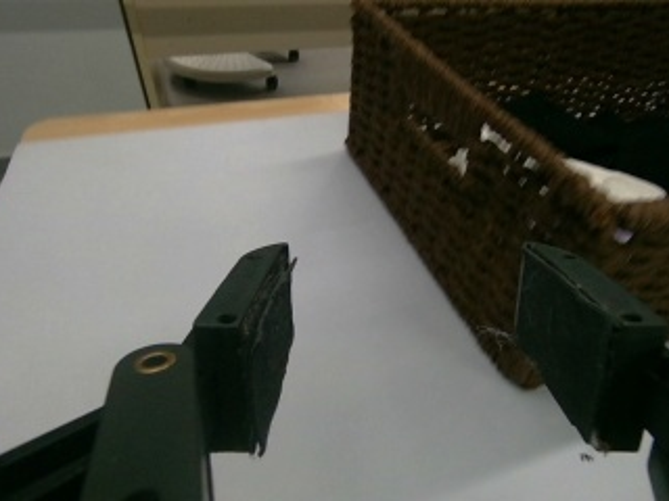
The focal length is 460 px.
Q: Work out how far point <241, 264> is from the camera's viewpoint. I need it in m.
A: Approx. 0.091 m
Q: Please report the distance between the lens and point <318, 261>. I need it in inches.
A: Approx. 11.8 in
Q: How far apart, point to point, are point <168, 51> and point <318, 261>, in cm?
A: Approx. 128.5 cm
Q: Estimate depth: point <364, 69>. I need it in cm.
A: Approx. 32.7 cm
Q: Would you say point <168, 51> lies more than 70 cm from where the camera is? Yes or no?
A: Yes
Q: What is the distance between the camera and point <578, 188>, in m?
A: Approx. 0.164 m
